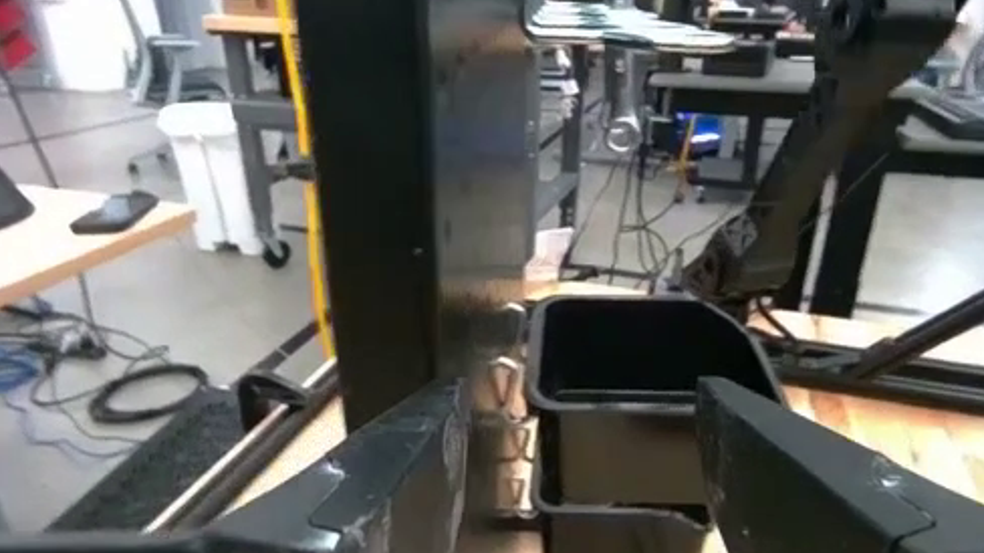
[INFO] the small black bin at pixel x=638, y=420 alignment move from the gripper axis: right by 41 mm, down by 108 mm
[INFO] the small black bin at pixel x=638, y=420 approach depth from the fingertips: 176 mm
